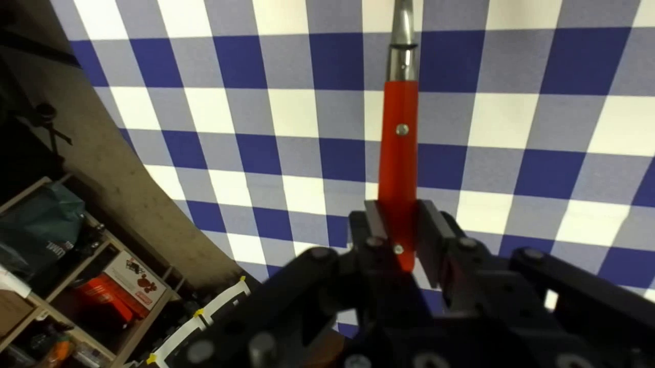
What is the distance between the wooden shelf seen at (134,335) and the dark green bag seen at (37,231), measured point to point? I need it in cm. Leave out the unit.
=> 52.5
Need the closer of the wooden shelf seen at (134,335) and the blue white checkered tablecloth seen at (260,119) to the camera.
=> blue white checkered tablecloth
